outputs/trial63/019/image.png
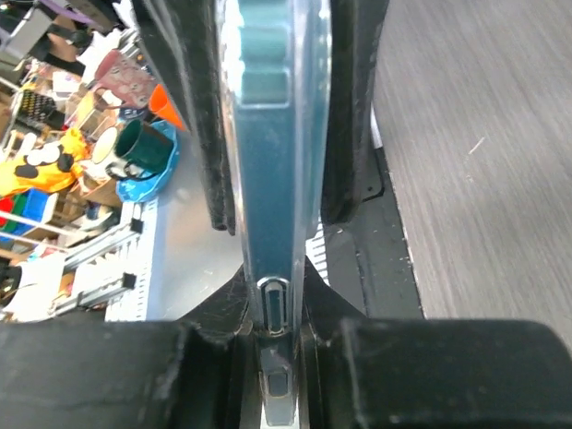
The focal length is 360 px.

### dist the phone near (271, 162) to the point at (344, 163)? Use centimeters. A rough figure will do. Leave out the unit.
3

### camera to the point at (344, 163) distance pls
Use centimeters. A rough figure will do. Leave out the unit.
8

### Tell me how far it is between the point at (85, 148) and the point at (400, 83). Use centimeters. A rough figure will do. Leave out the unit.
259

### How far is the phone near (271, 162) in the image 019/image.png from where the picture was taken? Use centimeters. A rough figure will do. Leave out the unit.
6

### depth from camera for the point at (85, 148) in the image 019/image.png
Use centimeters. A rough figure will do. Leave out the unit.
253

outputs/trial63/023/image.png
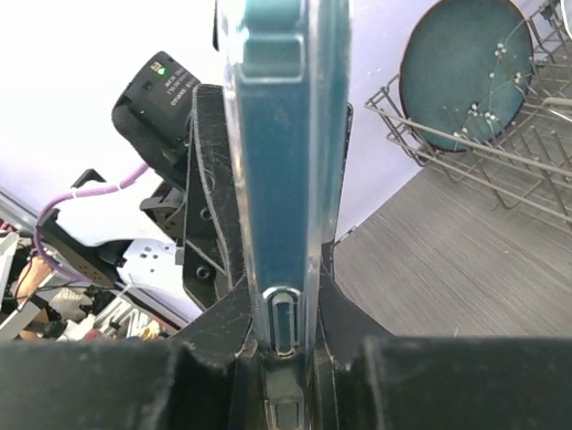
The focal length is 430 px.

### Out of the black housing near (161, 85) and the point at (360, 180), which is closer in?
black housing near (161, 85)

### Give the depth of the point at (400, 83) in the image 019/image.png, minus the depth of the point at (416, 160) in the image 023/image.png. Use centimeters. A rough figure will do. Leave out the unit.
-28

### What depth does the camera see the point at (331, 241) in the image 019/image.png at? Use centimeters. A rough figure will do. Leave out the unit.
46

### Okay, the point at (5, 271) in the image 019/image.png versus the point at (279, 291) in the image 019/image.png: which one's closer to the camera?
point at (279, 291) in the image 019/image.png

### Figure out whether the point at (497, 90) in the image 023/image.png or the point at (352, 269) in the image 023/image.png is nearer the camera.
point at (497, 90) in the image 023/image.png

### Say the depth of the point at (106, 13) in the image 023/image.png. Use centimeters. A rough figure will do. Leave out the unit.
61

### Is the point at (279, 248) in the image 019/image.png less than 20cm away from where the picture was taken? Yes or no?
Yes

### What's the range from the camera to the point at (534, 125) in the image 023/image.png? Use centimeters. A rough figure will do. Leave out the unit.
63

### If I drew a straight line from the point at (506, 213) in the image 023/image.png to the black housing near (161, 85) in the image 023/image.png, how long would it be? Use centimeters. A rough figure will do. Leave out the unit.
48

